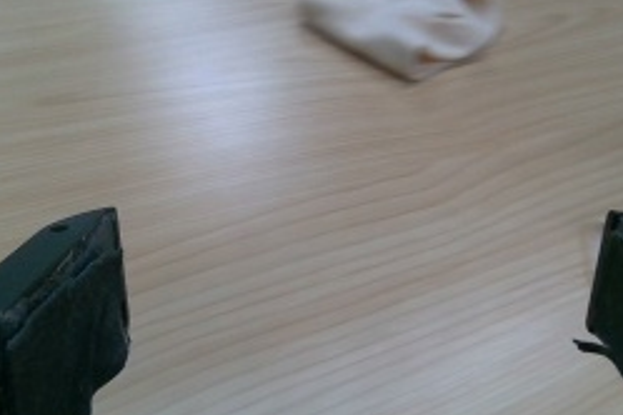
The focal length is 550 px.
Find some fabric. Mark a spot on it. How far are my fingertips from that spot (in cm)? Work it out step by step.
Where the fingertips would meet: pixel (349, 263), depth ≈ 11.4 cm
Fabric: pixel (419, 21), depth ≈ 28.8 cm
Ahead = object depth - fingertip depth = 28.8 - 11.4 = 17.4 cm
Right of the fingertips ≈ 5.2 cm
Down from the fingertips ≈ -11.7 cm
Straight-line distance = sqrt(ahead^2 + right^2 + down^2) = sqrt(17.4^2 + 5.2^2 + (-11.7)^2) = 21.6 cm
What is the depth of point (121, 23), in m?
0.293
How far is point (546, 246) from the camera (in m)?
0.208
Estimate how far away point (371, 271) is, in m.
0.194
